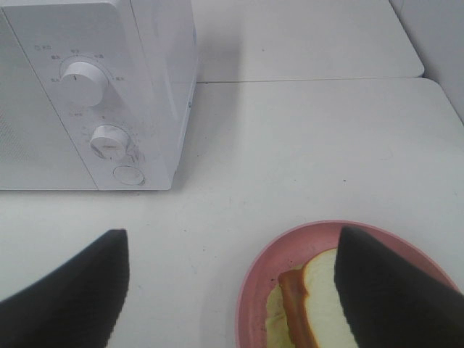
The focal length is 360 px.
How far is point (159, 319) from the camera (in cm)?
36.1
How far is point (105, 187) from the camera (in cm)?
45.0
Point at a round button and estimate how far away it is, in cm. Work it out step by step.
Pixel: (84, 83)
Endpoints: (74, 102), (93, 65)
Size in the image = sqrt((93 - 74)**2 + (102 - 65)**2) = 42 px
Real size ~ 3.9 cm
Distance from the camera = focal length * real size / size in the image = 360 * 3.9 / 42 = 33.4 cm
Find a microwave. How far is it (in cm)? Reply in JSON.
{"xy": [98, 72], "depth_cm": 31.9}
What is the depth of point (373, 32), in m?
0.69
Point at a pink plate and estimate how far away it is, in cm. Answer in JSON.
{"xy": [303, 242], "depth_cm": 38.4}
